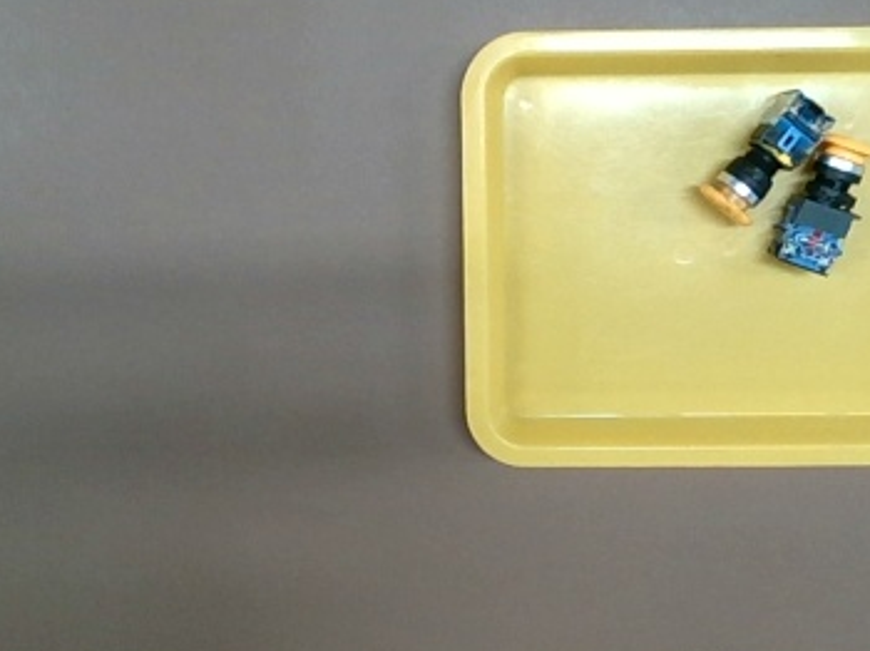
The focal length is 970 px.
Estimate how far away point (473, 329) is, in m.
0.600
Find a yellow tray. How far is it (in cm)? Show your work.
Pixel: (610, 329)
Edge pixels: (749, 31), (749, 465)
Span in the image = 465 - 31 = 434 px
True span ≈ 26.4 cm
Depth = focal length × true span / span in the image = 970 × 26.4 / 434 = 59.0 cm
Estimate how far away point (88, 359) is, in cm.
63.1
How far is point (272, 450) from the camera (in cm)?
64.0
